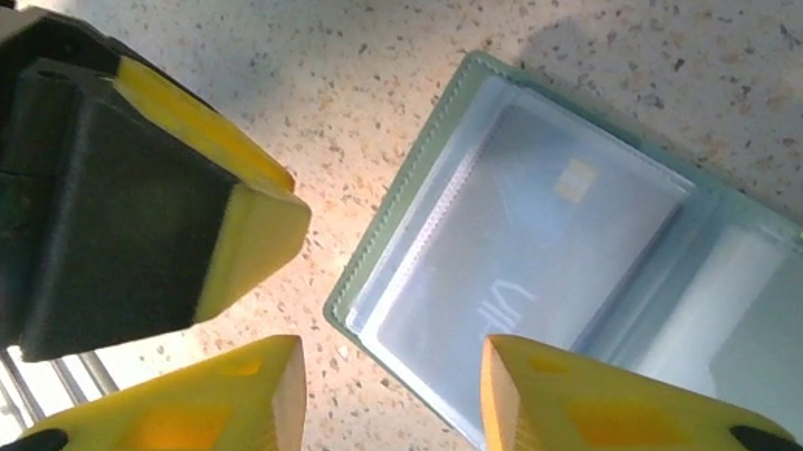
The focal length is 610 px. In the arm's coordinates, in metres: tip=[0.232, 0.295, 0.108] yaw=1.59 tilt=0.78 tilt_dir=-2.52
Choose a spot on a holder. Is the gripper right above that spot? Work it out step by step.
Holder: at (428, 166)
Going straight down, the gripper lands at: (543, 307)
Error right in the picture ≈ -0.035 m
Error up in the picture ≈ 0.042 m
Picture right, in the arm's axes = (cos(yaw), sin(yaw)) = (cos(1.59), sin(1.59)) = (-0.019, 1.000)
Picture up, in the arm's axes = (-sin(yaw), cos(yaw)) = (-1.000, -0.019)
Move = error right × picture right + error up × picture up = -0.035 × (-0.019, 1.000) + 0.042 × (-1.000, -0.019) = (-0.041, -0.036) m
Goal = tip + move = (0.232, 0.295) + (-0.041, -0.036) = (0.191, 0.259) m
Length of the move = √((-0.041)² + (-0.036)²) = 0.055 m
Lined up (within 0.02 m)? 0.055 ≥ 0.02, so no
